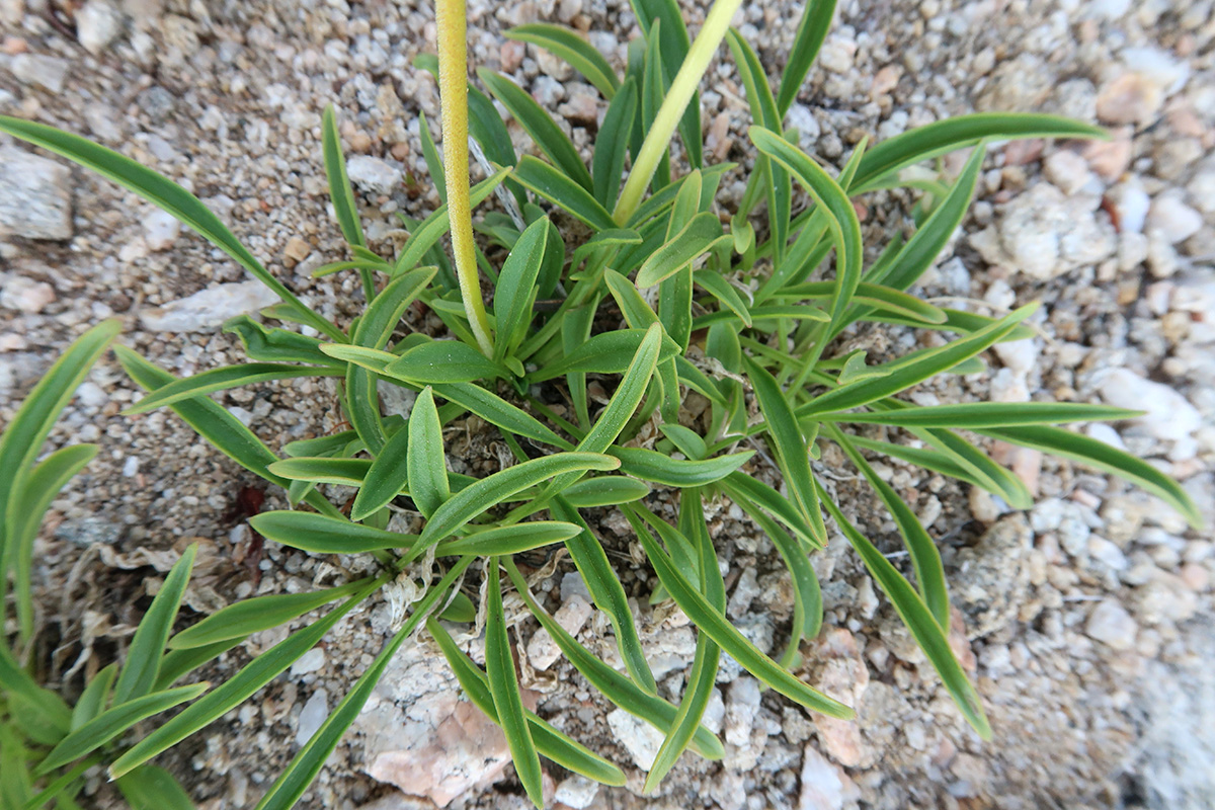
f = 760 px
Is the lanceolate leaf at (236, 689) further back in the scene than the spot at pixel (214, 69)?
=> No
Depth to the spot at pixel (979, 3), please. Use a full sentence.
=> The spot at pixel (979, 3) lies at roughly 19.5 cm from the camera.
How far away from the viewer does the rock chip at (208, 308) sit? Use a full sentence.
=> The rock chip at (208, 308) lies at roughly 15.7 cm from the camera.
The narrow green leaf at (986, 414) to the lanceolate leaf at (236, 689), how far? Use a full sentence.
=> The actual distance between the narrow green leaf at (986, 414) and the lanceolate leaf at (236, 689) is close to 14.3 cm.
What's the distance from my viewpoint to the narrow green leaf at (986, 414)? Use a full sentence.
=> Relative to the camera, the narrow green leaf at (986, 414) sits at a depth of 14.3 cm.
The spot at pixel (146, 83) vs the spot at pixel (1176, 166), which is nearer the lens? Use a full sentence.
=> In the comparison between the spot at pixel (146, 83) and the spot at pixel (1176, 166), the closer to the camera is the spot at pixel (146, 83).
